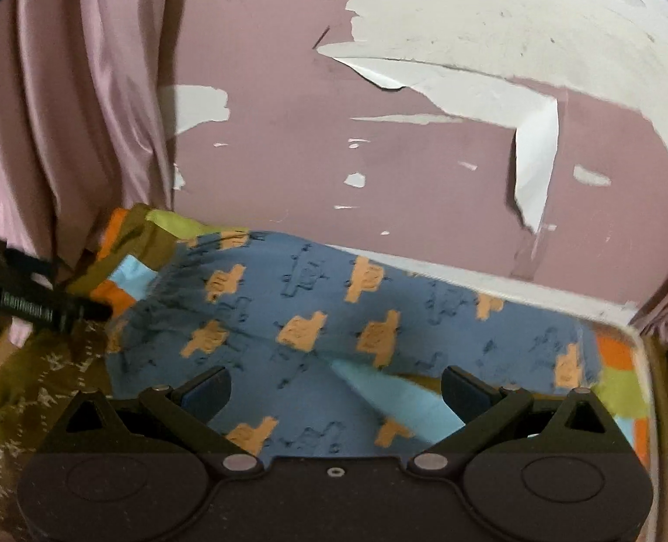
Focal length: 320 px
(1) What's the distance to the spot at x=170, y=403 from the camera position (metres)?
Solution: 0.078
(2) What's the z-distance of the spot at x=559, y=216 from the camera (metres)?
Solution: 0.352
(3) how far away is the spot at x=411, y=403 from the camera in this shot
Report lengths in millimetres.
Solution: 332
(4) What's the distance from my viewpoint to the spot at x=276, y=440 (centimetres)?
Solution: 29.7
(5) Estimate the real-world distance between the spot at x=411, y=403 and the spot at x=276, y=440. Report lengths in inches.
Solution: 6.0
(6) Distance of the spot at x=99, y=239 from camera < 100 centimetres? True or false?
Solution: True
